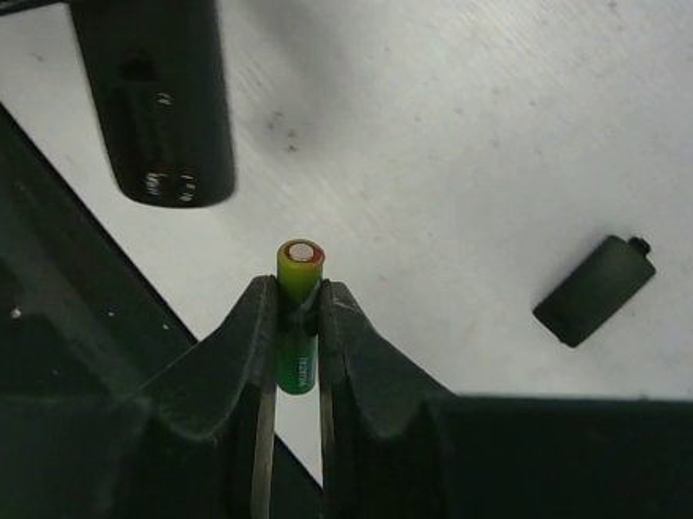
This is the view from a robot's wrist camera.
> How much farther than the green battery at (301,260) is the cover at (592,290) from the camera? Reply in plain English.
Around 16.7 cm deeper.
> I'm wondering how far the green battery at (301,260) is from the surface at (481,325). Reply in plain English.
Straight line: 20.9 cm.
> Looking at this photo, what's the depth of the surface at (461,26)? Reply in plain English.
Around 28.9 cm.
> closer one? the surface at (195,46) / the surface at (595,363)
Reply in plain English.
The surface at (195,46), it seems.
